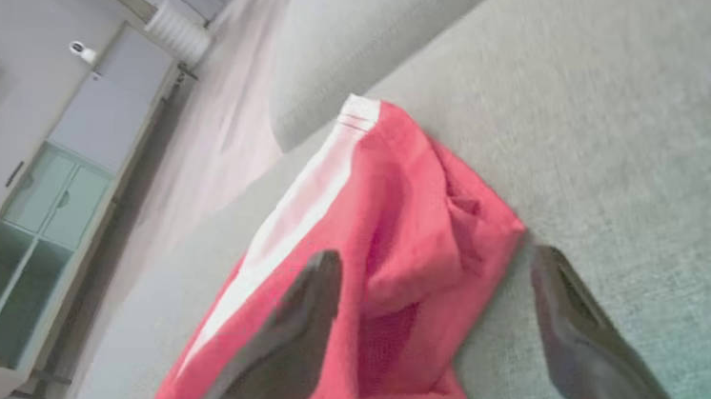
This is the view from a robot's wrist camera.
* **measured depth of the point at (369, 8) (m):** 0.49
* **line length the point at (392, 242) to the point at (109, 112) (m):** 2.81
* **measured depth of the point at (58, 283) (m):** 2.14
* **the point at (369, 8) to the point at (555, 6) straight line (m):** 0.31
